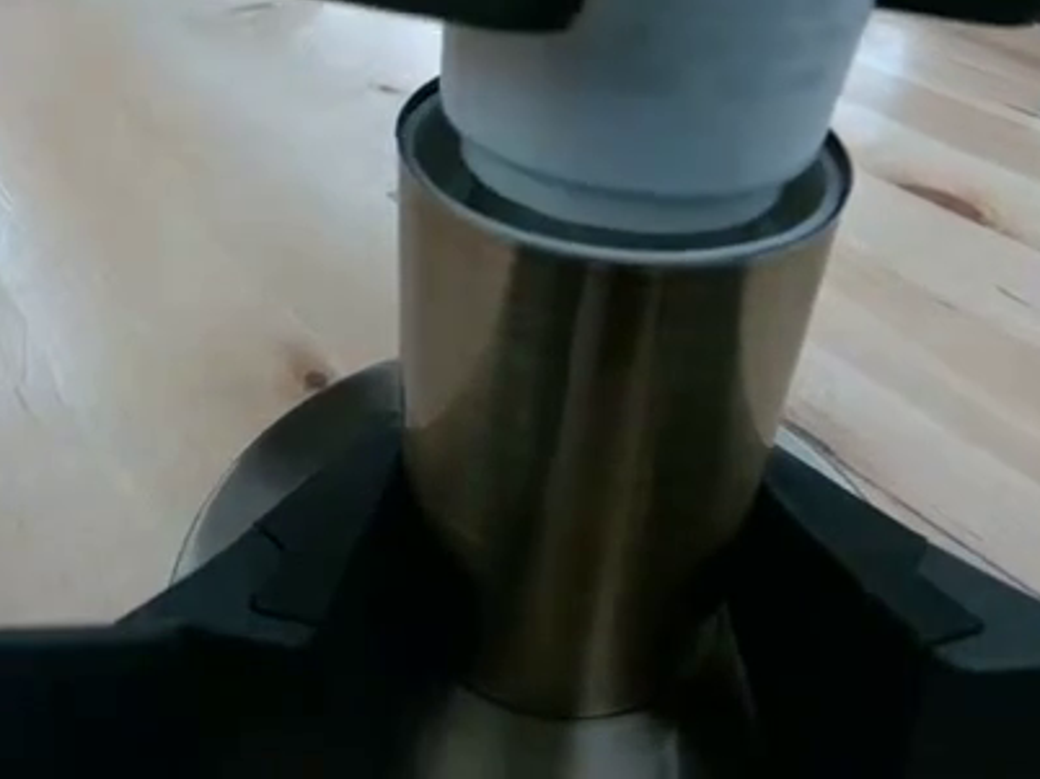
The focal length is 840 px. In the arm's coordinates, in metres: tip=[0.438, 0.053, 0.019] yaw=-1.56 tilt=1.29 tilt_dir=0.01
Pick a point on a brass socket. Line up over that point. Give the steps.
Brass socket: at (606, 366)
Where the gripper would land: (560, 598)
Error right in the picture ~ -0.002 m
Error up in the picture ~ -0.028 m (measured in the arm's xy plane; from this camera angle, the point appears above the landing spot)
Picture right, in the arm's axes = (cos(yaw), sin(yaw)) = (cos(-1.56), sin(-1.56)) = (0.011, -1.000)
Picture up, in the arm's axes = (-sin(yaw), cos(yaw)) = (1.000, 0.011)
Move = error right * picture right + error up * picture up = -0.002 * (0.011, -1.000) + (-0.028) * (1.000, 0.011) = (-0.028, 0.002) m
New position = tip + move = (0.438, 0.053) + (-0.028, 0.002) = (0.410, 0.055) m
Length of the move = sqrt((-0.028)**2 + 0.002**2) = 0.028 m
Already lined up (within 0.02 m)? 0.028 >= 0.02, so no
